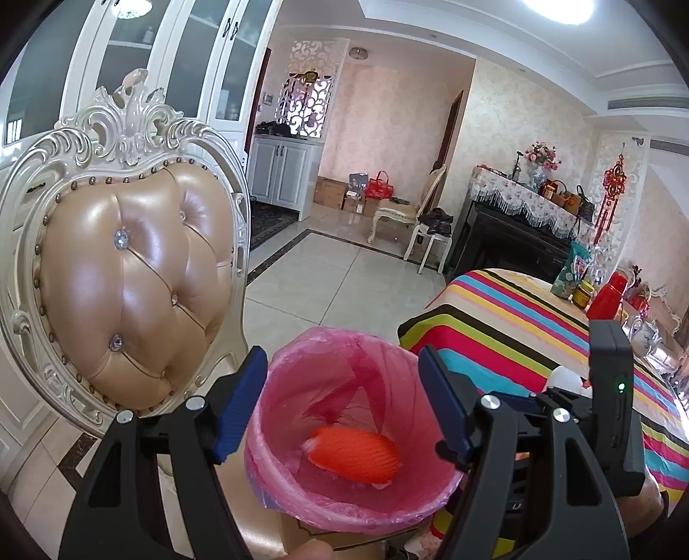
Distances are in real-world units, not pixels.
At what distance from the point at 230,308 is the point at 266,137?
291.8 cm

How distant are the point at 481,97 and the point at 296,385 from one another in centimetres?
310.8

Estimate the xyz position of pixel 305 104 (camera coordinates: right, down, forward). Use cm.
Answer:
(-47.3, -223.6, 276.4)

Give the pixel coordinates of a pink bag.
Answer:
(276, 414)

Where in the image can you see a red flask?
[607, 295]

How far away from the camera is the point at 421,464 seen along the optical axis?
278 mm

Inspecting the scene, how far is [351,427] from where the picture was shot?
0.414 metres

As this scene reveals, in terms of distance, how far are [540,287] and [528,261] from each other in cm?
176.5

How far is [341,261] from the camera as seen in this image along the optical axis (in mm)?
2469

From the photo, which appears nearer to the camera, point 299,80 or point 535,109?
point 535,109

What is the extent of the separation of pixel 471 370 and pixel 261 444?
34.4cm

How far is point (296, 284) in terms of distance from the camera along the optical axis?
6.421 ft

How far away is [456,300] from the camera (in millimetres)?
595

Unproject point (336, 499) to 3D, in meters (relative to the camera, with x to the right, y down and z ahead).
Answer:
(-0.010, 0.335, 0.311)

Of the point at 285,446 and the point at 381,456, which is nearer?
the point at 381,456

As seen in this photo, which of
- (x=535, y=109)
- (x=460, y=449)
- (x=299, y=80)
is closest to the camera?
(x=460, y=449)

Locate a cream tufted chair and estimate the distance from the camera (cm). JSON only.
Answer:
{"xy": [129, 275], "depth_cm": 25.3}

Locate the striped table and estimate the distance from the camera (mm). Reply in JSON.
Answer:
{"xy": [517, 328], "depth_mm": 542}

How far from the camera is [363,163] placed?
12.890ft

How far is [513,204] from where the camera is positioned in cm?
213.1

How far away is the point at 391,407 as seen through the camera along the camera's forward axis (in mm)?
374
